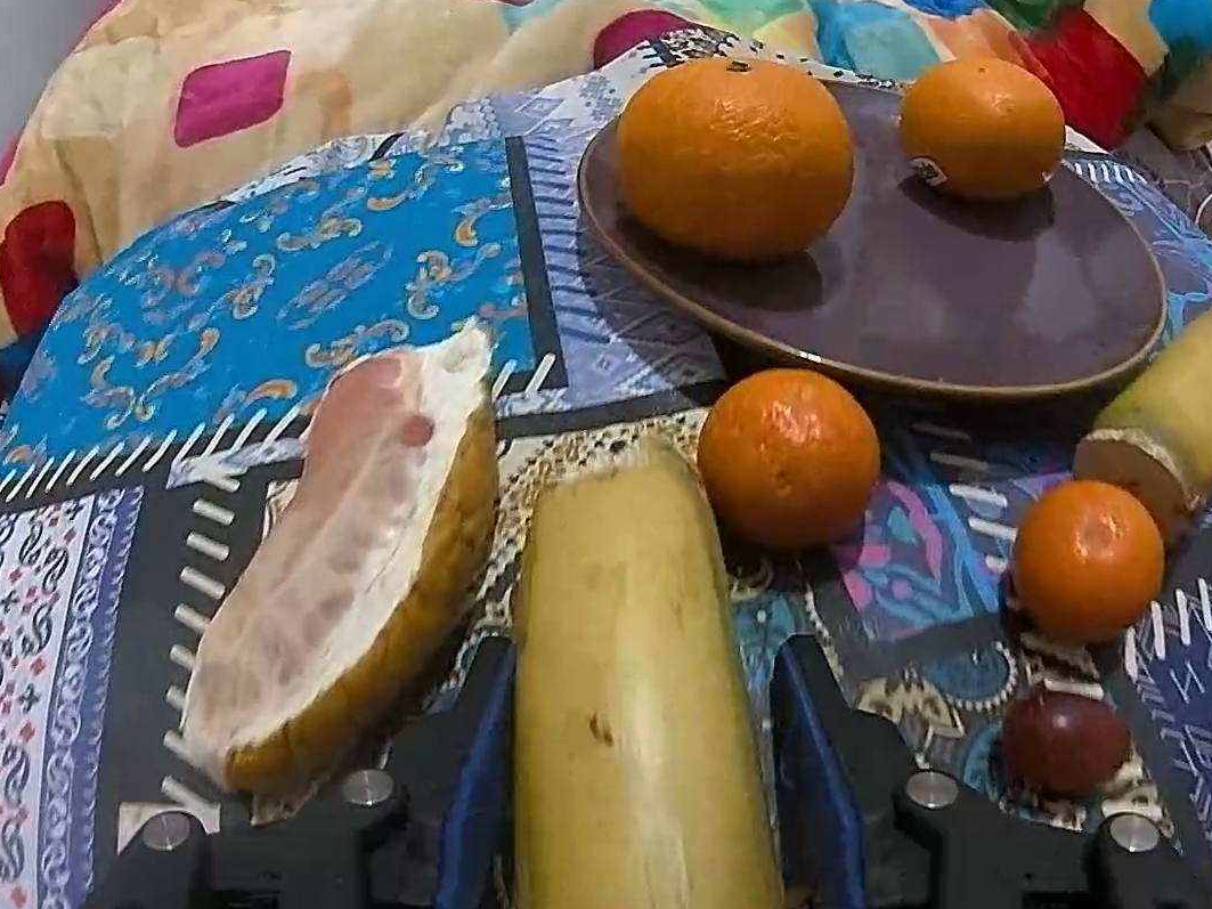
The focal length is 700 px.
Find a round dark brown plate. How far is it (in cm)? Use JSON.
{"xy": [1040, 295], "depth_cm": 19.3}
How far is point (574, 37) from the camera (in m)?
0.377
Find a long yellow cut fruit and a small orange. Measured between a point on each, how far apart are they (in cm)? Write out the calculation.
Long yellow cut fruit: at (648, 861), depth ≈ 7.8 cm
Small orange: at (787, 455), depth ≈ 12.6 cm
Difference across the image ≈ 5.7 cm
Depth difference = 12.6 - 7.8 = 4.8 cm
Straight-line distance = sqrt(difference across the image^2 + depth difference^2) = sqrt(5.7^2 + 4.8^2) = 7.5 cm
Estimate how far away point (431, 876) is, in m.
0.065
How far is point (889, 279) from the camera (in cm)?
19.4
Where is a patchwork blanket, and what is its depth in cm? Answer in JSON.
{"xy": [236, 58], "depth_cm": 38.9}
